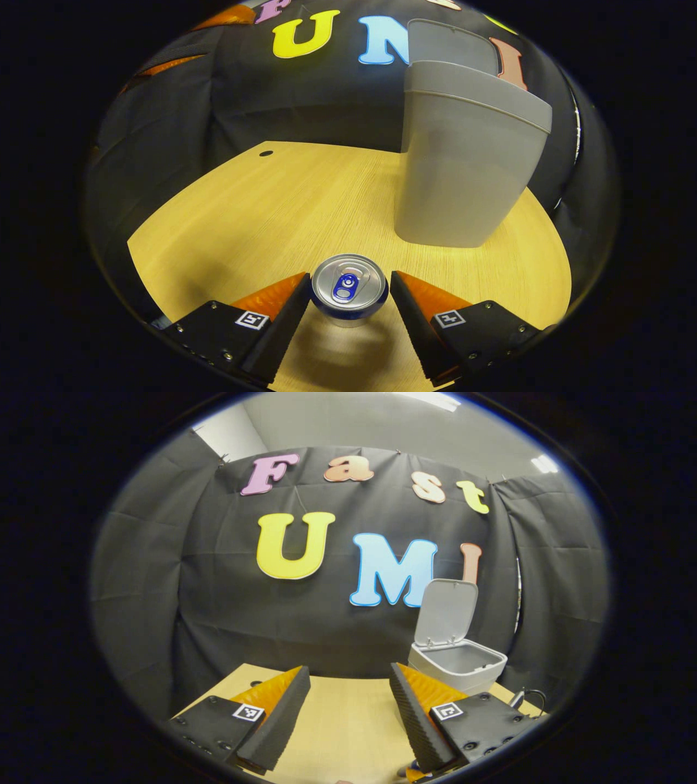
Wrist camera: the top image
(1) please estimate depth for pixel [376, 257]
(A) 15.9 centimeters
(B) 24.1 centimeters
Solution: B
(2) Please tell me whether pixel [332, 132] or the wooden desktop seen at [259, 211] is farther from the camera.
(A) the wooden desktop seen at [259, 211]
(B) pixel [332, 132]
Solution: B
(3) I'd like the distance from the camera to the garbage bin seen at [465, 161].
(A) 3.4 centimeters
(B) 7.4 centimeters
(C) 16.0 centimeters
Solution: C
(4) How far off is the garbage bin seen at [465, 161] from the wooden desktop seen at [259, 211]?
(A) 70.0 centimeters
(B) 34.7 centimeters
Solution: B
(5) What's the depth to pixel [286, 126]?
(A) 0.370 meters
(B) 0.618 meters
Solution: B
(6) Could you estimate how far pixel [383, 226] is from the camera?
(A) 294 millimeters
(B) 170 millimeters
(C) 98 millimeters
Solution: A
